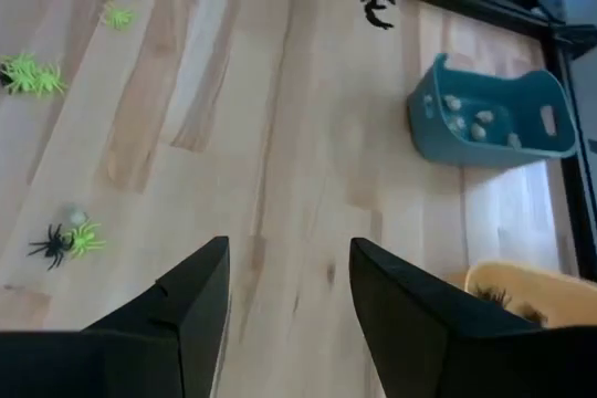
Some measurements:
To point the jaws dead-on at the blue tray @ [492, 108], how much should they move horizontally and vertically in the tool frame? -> Right 10.0 in and up 0.2 in
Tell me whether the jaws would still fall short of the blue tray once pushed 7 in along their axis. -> Yes
